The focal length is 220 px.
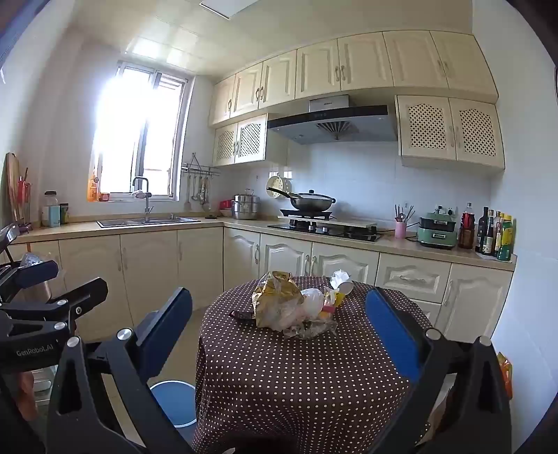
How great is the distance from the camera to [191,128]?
1.946m

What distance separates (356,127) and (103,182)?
81.53 inches

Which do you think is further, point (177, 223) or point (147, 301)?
point (177, 223)

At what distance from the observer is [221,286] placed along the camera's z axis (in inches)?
70.58

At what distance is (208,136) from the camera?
212.7cm

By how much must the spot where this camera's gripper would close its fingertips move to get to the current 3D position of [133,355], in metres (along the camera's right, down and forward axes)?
(-0.056, 0.012, -0.072)

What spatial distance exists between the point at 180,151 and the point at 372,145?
1.786 metres

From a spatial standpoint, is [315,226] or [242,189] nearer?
[315,226]

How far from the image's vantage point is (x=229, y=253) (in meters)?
1.732

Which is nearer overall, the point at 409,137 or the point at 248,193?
the point at 409,137

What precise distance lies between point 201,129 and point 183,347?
2050mm

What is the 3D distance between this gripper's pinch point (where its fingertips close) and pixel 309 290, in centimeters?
42.2

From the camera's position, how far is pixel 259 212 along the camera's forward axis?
221.3cm

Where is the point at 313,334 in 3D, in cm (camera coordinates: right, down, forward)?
(7.0, 21.0, 38.6)

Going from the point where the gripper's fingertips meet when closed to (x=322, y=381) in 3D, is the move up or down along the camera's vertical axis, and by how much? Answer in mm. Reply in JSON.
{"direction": "down", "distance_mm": 202}

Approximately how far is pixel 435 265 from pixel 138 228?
5.594 feet

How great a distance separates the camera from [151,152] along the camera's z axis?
1.766 m

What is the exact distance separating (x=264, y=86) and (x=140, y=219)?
1.565 metres

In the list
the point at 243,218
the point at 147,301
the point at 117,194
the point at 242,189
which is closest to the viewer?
the point at 147,301

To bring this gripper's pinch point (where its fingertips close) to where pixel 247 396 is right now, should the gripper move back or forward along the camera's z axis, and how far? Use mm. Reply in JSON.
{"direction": "forward", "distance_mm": 121}

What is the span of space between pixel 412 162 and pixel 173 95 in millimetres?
2369

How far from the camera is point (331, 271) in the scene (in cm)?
121.2

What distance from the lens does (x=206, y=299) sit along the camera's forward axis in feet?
5.488

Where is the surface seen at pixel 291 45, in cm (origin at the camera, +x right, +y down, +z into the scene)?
(11.1, -156.5, 136.5)

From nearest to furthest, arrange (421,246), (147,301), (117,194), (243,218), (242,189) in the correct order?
(421,246) < (147,301) < (117,194) < (243,218) < (242,189)

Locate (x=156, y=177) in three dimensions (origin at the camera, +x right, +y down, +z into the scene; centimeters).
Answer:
(-121.7, -50.4, 187.1)

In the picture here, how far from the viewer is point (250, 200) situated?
2.029 metres
